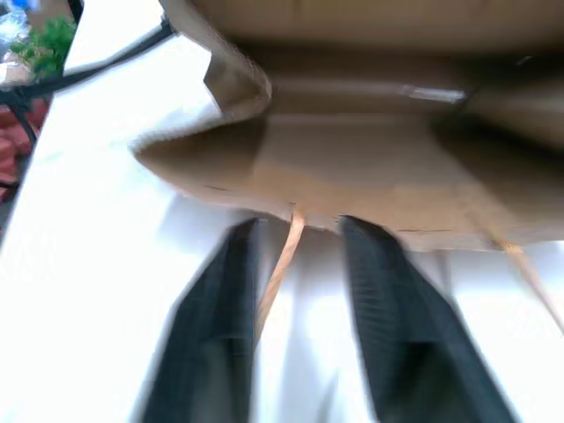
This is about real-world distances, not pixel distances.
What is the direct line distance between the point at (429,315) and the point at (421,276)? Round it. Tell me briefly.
Somewhere around 1cm.
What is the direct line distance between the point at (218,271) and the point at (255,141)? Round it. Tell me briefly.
Somewhere around 11cm.
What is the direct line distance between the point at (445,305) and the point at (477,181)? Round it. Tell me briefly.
Somewhere around 12cm.
